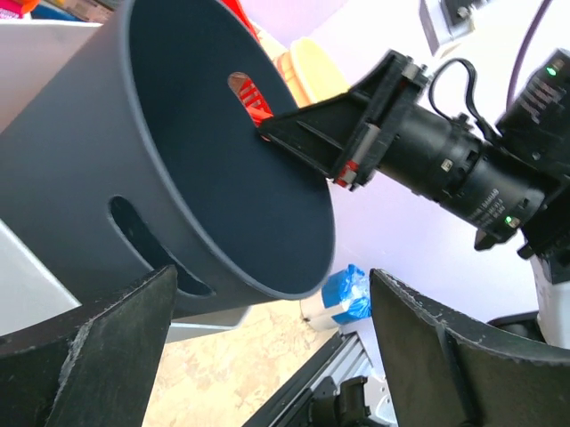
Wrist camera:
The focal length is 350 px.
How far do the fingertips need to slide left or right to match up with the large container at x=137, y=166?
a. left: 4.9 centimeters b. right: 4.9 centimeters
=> a
